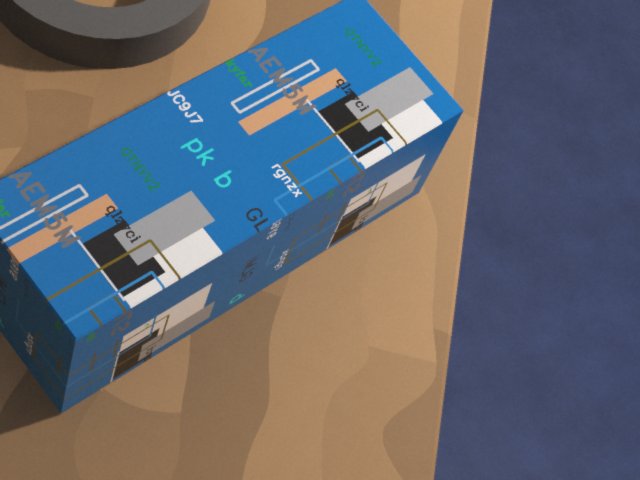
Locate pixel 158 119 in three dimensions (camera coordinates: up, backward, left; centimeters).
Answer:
(4.9, -62.4, 6.6)

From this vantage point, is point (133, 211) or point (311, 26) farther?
point (311, 26)

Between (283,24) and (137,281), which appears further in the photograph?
(283,24)

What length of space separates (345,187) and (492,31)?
1413mm

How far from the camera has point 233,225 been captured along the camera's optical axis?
23.92 inches

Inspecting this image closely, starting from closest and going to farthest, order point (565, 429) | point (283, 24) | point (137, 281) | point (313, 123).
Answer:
point (137, 281) < point (313, 123) < point (283, 24) < point (565, 429)

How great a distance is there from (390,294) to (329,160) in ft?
0.287

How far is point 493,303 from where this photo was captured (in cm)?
181.1

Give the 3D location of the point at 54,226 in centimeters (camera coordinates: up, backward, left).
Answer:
(0.5, -59.0, 10.2)

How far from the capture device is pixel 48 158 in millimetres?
604

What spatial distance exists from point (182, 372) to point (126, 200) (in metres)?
0.089

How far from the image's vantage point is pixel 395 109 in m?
0.653

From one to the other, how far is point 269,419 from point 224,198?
0.332 ft

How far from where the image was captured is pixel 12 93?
0.699 meters

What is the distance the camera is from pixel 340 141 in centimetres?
63.8

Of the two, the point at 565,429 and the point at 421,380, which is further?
the point at 565,429

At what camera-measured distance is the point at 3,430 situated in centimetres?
62.2

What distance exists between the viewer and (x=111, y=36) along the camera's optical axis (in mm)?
697

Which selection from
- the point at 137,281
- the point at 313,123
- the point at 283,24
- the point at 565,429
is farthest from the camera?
the point at 565,429

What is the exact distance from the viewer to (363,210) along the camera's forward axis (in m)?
0.683

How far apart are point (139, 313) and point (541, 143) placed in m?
1.400

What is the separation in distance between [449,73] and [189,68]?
0.130 metres

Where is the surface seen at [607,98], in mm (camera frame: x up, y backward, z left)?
(184, -2000, -375)
